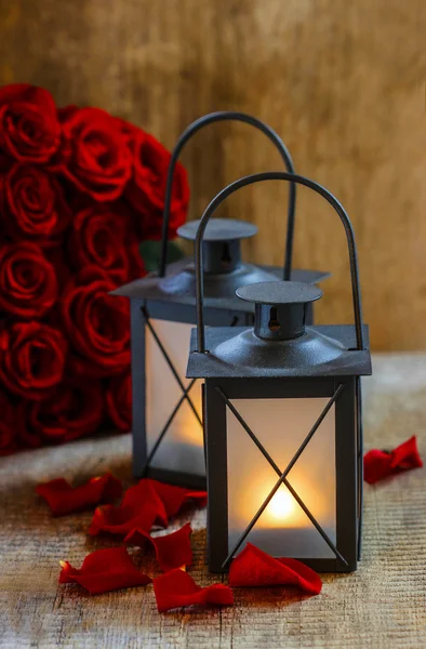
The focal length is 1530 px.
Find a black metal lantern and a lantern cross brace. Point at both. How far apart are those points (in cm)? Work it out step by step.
Black metal lantern: at (281, 419), depth: about 74.2 cm
Lantern cross brace: at (282, 473), depth: about 74.7 cm
Gap across the image: about 2.7 cm
Depth gap = 74.7 - 74.2 = 0.5 cm
Distance = sqrt(gap across the image^2 + depth gap^2) = sqrt(2.7^2 + 0.5^2) = 2.7 cm
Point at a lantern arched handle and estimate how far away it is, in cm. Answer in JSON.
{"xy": [293, 180], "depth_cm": 75.4}
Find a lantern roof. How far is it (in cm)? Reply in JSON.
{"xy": [214, 283], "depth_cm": 83.7}
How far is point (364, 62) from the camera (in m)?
1.019
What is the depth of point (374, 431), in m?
0.925
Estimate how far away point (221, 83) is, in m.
1.026
